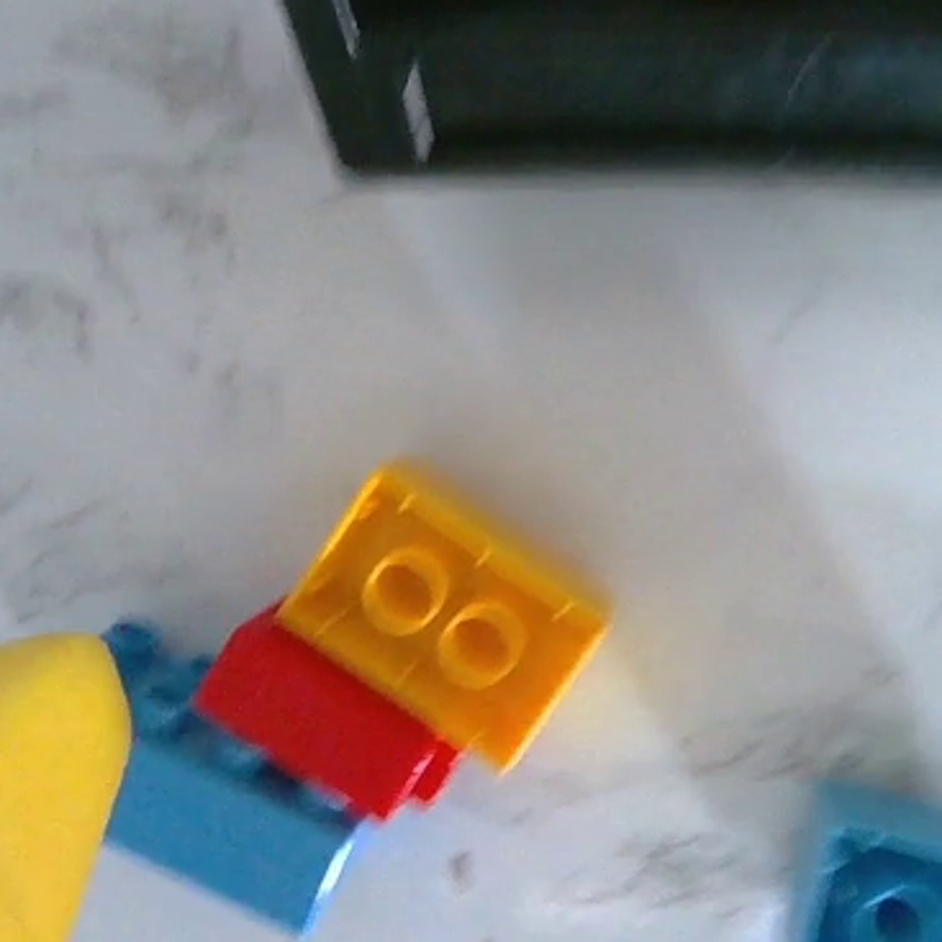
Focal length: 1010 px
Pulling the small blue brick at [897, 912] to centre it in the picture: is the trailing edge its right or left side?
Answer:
Right
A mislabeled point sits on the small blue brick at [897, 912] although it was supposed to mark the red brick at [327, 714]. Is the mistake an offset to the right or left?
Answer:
Right
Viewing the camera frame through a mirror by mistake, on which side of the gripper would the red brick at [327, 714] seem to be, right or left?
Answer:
Right
